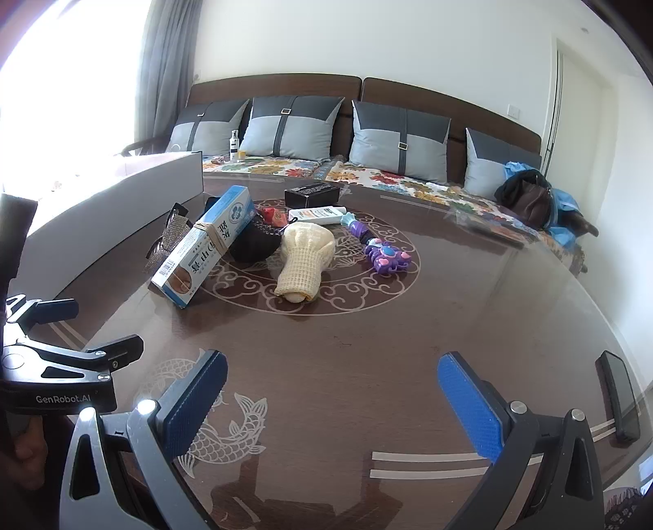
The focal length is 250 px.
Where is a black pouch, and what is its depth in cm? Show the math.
Location: (255, 243)
Edge pixels: (243, 263), (269, 225)
Size in the image = sqrt((269 - 243)^2 + (263 - 225)^2) = 46 px
Real size: about 5.4 cm
Depth = focal length * real size / size in the image = 250 * 5.4 / 46 = 29.3 cm
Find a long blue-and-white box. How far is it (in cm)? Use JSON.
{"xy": [204, 245], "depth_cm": 22.5}
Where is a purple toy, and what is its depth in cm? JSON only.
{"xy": [382, 249], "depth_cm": 31.9}
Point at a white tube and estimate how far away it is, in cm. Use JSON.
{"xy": [318, 215], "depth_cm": 40.5}
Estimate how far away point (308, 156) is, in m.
1.242
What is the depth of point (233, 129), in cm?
131.0
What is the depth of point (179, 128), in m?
1.264
